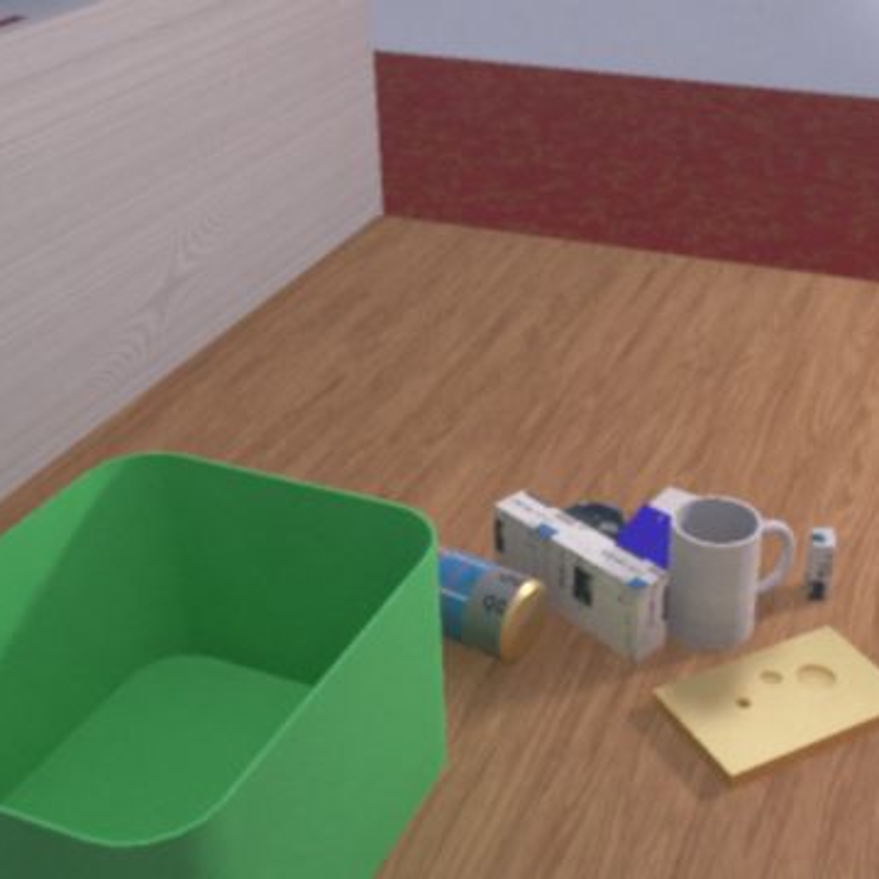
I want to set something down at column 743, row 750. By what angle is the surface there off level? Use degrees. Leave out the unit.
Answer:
0
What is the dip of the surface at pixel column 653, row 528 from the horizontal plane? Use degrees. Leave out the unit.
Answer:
27
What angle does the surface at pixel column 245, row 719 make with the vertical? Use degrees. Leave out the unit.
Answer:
90
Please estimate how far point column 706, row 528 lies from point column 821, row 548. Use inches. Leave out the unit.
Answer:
4
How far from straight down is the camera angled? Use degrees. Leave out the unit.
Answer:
60
